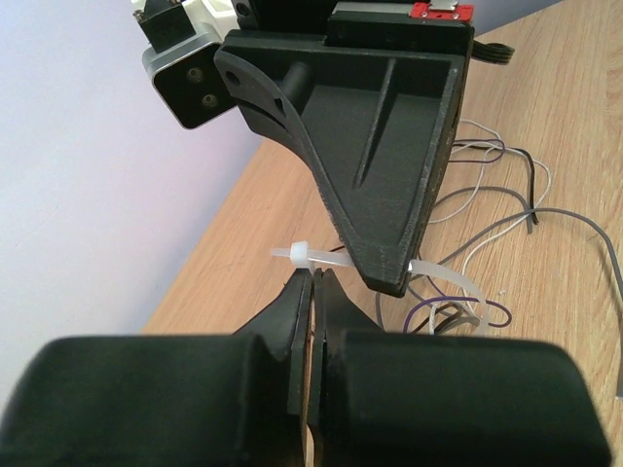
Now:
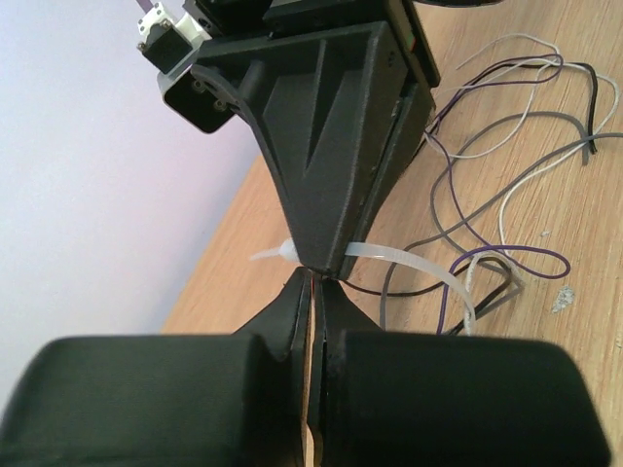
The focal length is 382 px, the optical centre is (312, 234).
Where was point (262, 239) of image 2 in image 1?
[225, 293]
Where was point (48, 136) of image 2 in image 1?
[2, 179]
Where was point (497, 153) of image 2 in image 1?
[455, 219]
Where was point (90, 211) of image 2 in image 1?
[38, 259]
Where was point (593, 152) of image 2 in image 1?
[535, 223]
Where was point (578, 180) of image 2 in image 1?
[525, 246]
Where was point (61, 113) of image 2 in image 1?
[20, 156]
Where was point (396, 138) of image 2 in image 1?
moved
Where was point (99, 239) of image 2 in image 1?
[45, 289]
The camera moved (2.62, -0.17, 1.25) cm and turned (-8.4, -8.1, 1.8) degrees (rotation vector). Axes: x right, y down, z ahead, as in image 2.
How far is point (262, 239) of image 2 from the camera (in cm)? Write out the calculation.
Same point in image 1: (225, 293)
Lens distortion: small
Corrected for the turn = (225, 293) rotated by (8.4, 8.1, -1.8) degrees = (282, 238)
Shift in x = 282 - 262 = 20 px
Pixels from centre = 282 - 312 = -30 px
Depth = (focal length × move right - pixels from centre × move ahead) / shift = (382 × 2.62 - (-30) × 1.25) / 20 = (1000.84 - (-37.5)) / 20 = 1038.34 / 20 = 51.9 cm
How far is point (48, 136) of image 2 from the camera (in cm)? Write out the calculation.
Same point in image 1: (2, 179)
Lens distortion: small
Corrected for the turn = (2, 179) rotated by (8.4, 8.1, -1.8) degrees = (73, 137)
Shift in x = 73 - 48 = 25 px
Pixels from centre = 73 - 312 = -239 px
Depth = (focal length × move right - pixels from centre × move ahead) / shift = (382 × 2.62 - (-239) × 1.25) / 25 = (1000.84 - (-298.75)) / 25 = 1299.59 / 25 = 52.0 cm
